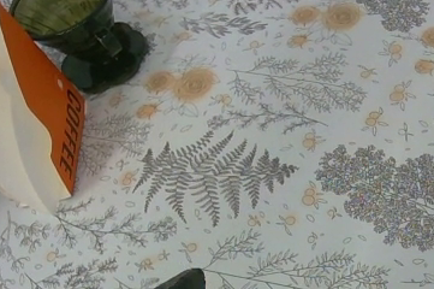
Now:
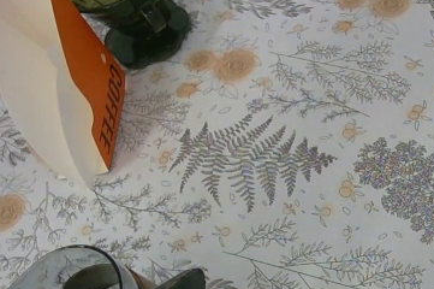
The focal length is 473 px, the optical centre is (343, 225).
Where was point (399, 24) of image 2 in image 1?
[352, 35]
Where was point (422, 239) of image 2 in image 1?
[386, 240]
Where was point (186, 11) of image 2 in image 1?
[143, 34]
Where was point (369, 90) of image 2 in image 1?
[326, 100]
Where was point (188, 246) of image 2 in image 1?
[155, 264]
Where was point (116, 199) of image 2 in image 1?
[80, 223]
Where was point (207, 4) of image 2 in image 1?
[163, 26]
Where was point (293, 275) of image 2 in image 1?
[262, 285]
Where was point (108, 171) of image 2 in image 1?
[71, 196]
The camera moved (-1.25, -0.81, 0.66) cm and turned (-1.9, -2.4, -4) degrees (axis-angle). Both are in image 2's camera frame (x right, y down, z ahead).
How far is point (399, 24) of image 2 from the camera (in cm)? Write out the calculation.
Match in image 1: (352, 35)
Lens distortion: small
Without the rotation = (352, 35) rotated by (1.9, 2.4, 4) degrees = (386, 18)
Disparity in x = 386 - 399 = -13 px
Pixels from centre = 386 - 343 = 43 px
Depth = (focal length * move right - pixels from centre * move ahead) / disparity = (473 * (-1.25) - 43 * 0.66) / (-13) = (-591.25 - 28.38) / (-13) = -619.63 / (-13) = 47.7 cm
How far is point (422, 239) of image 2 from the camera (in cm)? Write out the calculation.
Match in image 1: (386, 240)
Lens distortion: small
Without the rotation = (386, 240) rotated by (1.9, 2.4, 4) degrees = (405, 228)
Disparity in x = 405 - 422 = -17 px
Pixels from centre = 405 - 343 = 62 px
Depth = (focal length * move right - pixels from centre * move ahead) / disparity = (473 * (-1.25) - 62 * 0.66) / (-17) = (-591.25 - 40.92) / (-17) = -632.17 / (-17) = 37.2 cm
